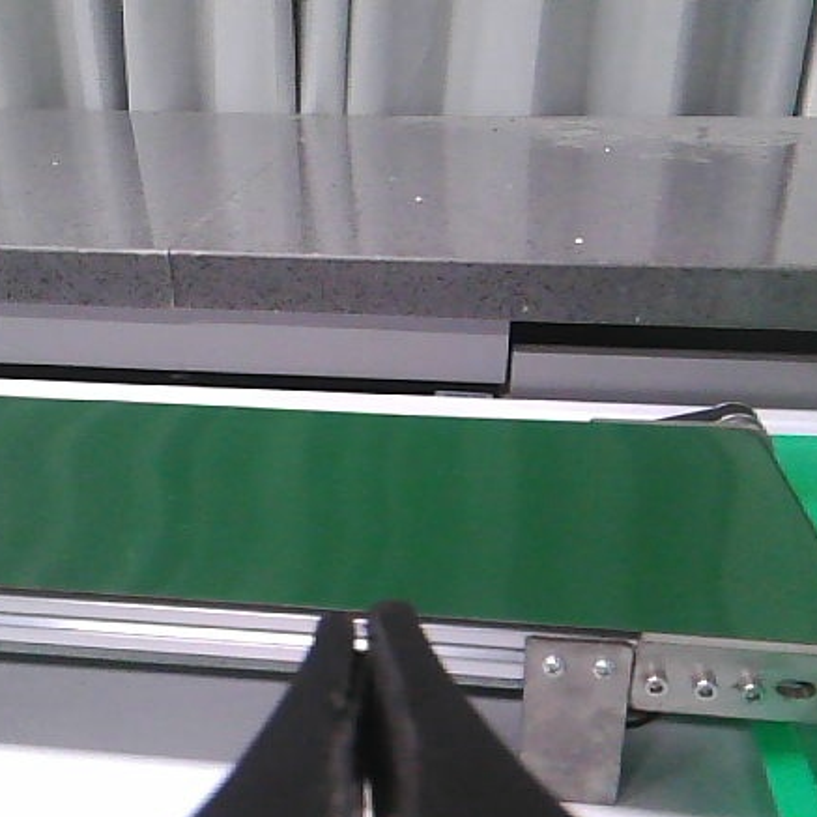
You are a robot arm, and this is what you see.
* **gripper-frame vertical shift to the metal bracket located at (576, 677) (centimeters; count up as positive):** -11.0
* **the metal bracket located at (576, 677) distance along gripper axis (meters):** 0.154
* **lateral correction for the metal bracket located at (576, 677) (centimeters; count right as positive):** +6.7
